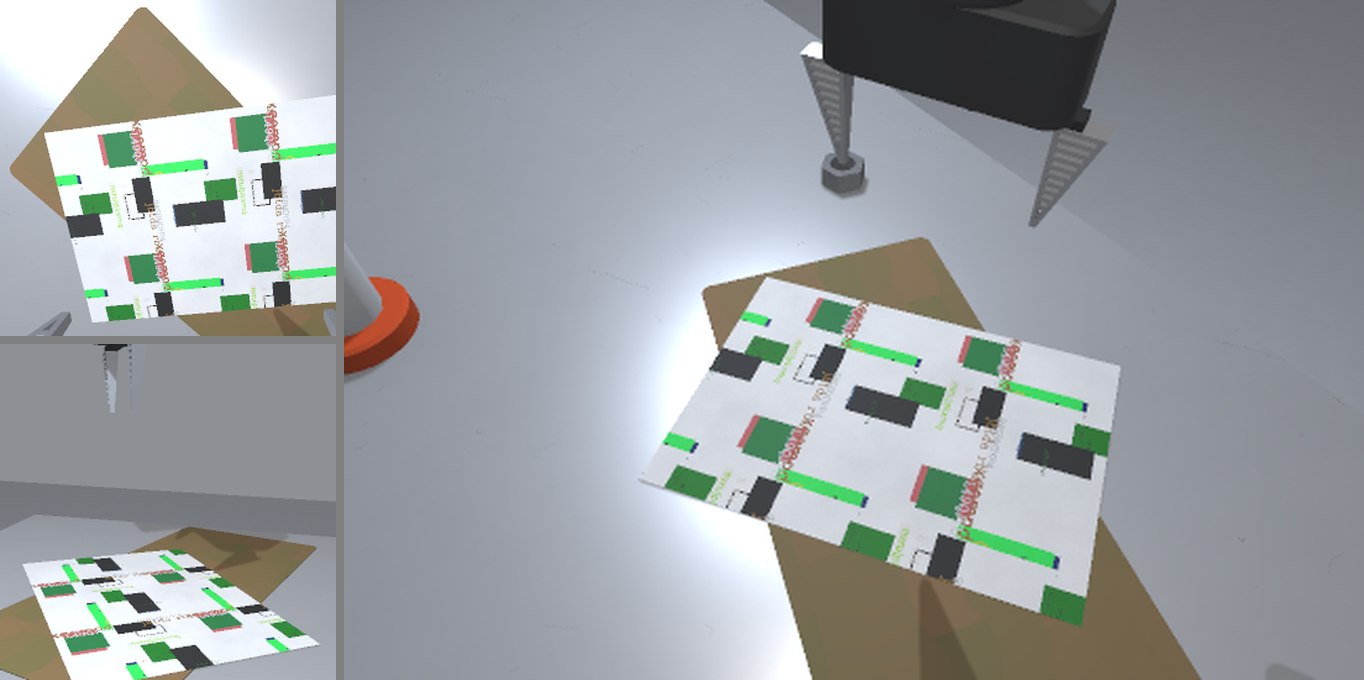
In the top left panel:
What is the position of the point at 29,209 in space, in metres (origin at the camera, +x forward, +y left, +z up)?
(0.358, 0.139, -0.044)

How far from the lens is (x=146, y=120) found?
316 mm

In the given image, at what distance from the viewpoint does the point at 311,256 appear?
30.8 centimetres

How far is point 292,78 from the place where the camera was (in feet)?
0.932

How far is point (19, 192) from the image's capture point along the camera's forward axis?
356mm

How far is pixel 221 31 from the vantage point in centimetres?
29.0

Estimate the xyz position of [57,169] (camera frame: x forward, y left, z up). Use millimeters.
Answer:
(343, 106, -3)

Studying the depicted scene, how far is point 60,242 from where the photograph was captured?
359 millimetres

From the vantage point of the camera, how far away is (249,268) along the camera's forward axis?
323 millimetres

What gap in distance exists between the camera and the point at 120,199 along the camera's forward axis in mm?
336

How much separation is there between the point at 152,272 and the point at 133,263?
21mm

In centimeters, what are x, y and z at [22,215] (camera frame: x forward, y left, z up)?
(36.1, 14.6, -5.0)

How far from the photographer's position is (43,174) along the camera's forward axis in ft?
1.137
